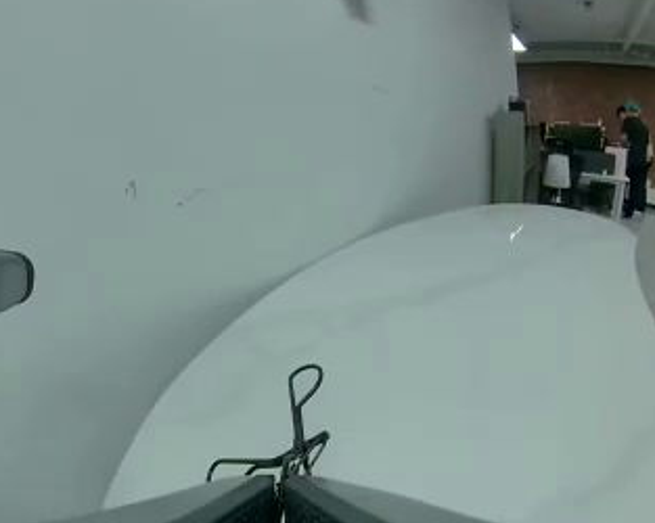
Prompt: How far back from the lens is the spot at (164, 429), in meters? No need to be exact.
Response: It's about 0.26 m away.

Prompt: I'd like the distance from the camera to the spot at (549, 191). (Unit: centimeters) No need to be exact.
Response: Roughly 193 cm from the viewpoint.

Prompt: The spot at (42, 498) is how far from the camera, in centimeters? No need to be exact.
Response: Roughly 24 cm from the viewpoint.

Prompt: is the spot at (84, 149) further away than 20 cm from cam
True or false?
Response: true

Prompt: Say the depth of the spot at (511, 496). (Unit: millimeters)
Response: Approximately 173 mm.

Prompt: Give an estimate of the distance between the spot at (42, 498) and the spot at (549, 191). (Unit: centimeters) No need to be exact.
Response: Roughly 260 cm.

